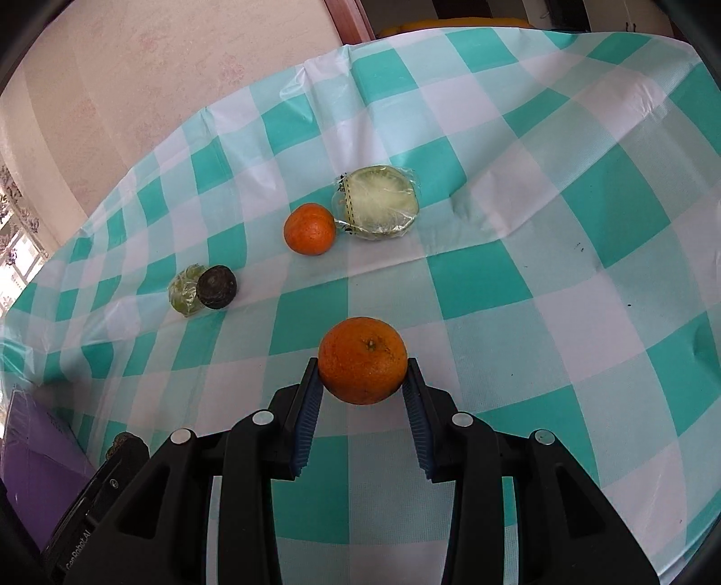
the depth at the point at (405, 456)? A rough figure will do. 4 in
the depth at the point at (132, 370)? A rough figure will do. 9 in
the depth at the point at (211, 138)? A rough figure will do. 10 in
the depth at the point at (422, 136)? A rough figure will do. 8 in
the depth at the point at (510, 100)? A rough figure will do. 7 in
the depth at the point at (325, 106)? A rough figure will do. 9 in
